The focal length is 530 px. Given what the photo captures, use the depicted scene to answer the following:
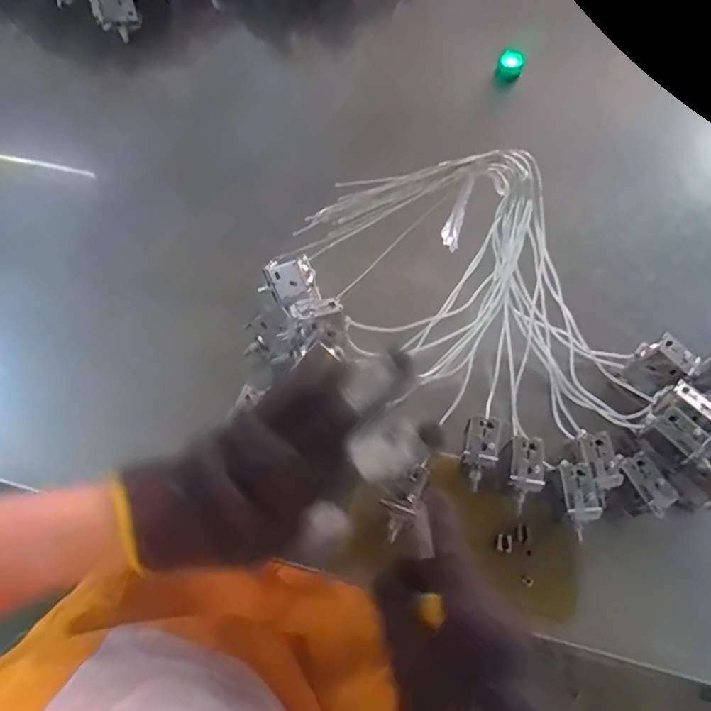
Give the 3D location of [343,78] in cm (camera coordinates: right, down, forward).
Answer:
(-1.7, -37.4, 71.8)

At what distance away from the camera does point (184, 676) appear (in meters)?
0.40

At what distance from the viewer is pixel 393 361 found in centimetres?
29.9

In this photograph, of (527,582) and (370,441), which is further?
(527,582)

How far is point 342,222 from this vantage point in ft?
1.56

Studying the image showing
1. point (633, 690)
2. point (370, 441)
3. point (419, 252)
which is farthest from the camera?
point (633, 690)

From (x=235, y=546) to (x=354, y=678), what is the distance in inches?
8.93

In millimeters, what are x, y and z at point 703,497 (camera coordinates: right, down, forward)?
(267, 109, 408)

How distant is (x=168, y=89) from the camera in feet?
2.31

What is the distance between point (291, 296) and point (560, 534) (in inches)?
11.54

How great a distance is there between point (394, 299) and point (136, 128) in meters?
0.43

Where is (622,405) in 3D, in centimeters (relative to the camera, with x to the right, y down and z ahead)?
(24.3, 4.5, 48.3)

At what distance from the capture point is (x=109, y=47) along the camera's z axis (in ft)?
2.29

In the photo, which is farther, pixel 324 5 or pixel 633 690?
pixel 633 690

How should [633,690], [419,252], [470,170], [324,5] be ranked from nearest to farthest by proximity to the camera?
[470,170]
[419,252]
[324,5]
[633,690]

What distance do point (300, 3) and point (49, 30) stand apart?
346 millimetres

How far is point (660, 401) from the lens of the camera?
1.389ft

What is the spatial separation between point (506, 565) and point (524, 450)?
0.10 meters

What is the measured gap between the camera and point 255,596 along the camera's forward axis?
575 millimetres

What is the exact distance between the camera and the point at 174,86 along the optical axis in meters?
0.70

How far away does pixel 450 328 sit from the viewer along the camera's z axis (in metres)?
0.46

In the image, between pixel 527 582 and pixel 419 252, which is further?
pixel 419 252

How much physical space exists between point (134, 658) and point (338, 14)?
0.81 metres
